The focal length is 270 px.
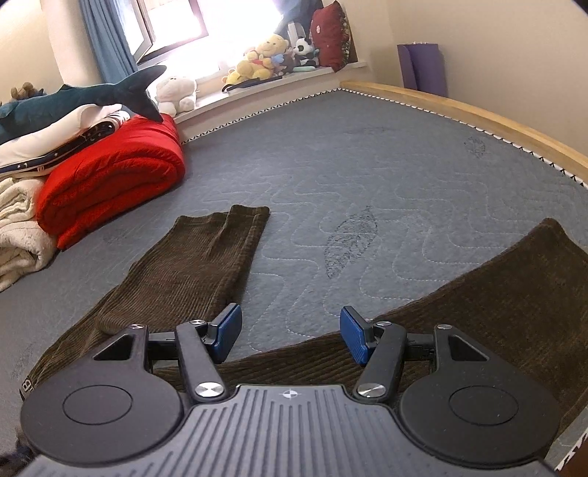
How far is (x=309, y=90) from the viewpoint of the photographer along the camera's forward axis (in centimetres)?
123.8

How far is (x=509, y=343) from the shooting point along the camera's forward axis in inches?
7.92

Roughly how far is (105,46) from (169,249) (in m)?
1.720

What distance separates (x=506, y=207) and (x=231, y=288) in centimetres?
46.8

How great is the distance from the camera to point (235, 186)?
667 mm

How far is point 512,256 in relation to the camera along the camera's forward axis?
26.8 cm

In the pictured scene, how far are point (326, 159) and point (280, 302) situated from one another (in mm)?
413

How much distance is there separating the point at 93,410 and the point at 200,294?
0.363 metres

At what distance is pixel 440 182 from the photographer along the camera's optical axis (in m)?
0.458

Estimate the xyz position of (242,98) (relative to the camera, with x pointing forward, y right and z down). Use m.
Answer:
(1.192, -0.238, -0.719)

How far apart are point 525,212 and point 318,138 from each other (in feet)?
1.958

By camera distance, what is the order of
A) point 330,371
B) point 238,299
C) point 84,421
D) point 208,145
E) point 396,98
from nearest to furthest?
point 84,421
point 330,371
point 238,299
point 396,98
point 208,145

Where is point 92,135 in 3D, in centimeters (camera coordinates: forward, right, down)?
(70.3, -67.6, -37.9)

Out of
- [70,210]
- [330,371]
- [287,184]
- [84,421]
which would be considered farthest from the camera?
[70,210]

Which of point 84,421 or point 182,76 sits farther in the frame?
point 182,76

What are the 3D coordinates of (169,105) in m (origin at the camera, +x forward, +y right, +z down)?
(1.139, -0.602, -0.698)

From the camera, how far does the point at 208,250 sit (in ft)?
1.561

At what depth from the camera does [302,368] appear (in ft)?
0.914

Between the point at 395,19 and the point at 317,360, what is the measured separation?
5.179ft

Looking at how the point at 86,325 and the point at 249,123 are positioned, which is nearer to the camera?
the point at 86,325

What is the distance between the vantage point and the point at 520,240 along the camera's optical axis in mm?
284

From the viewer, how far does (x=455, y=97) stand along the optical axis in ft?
3.181
